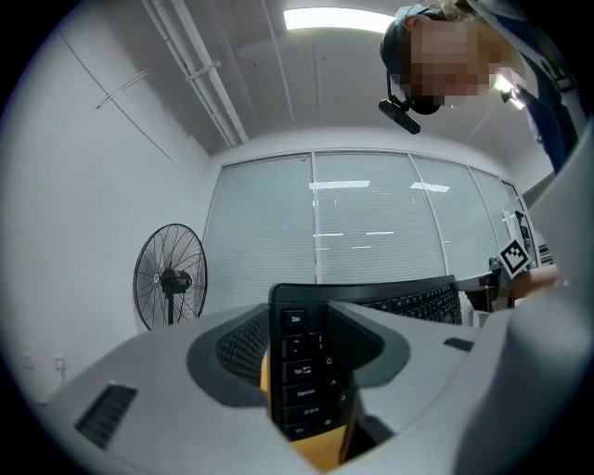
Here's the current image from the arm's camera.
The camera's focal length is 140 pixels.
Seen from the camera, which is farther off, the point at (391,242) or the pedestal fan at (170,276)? That would be the point at (391,242).
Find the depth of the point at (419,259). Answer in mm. I'd say 884 mm.
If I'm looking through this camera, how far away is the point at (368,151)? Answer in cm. Roughly 122.5 cm from the viewpoint.
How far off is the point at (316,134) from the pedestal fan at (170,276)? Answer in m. 1.888 m
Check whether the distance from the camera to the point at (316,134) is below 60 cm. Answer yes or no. No
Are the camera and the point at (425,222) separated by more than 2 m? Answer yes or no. No
